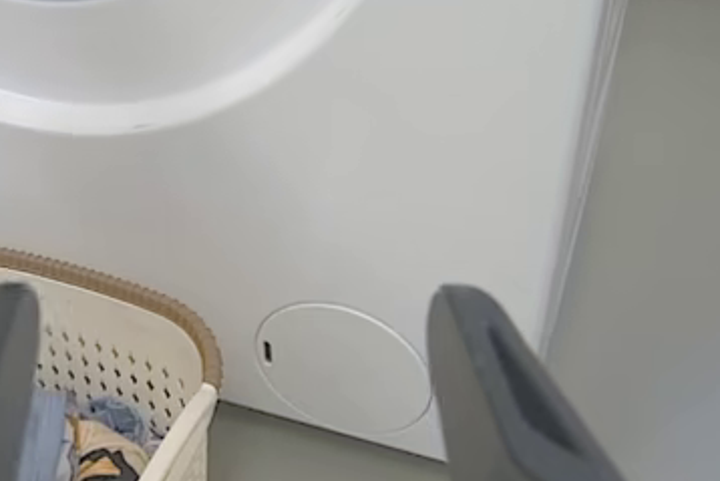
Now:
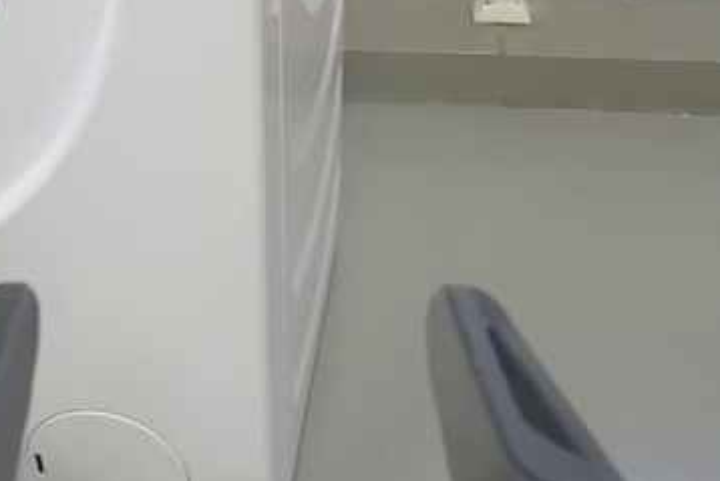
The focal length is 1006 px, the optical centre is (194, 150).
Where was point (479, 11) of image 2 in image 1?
out of view
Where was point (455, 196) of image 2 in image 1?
out of view
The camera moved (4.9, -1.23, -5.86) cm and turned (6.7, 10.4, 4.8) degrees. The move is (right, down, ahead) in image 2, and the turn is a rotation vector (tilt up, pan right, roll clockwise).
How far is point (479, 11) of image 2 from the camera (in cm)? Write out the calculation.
Same point in image 1: out of view, so can't triangulate
Depth by eye ≈ 121.9 cm
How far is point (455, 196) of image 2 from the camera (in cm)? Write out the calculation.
Same point in image 1: out of view, so can't triangulate
Depth by eye ≈ 100.6 cm
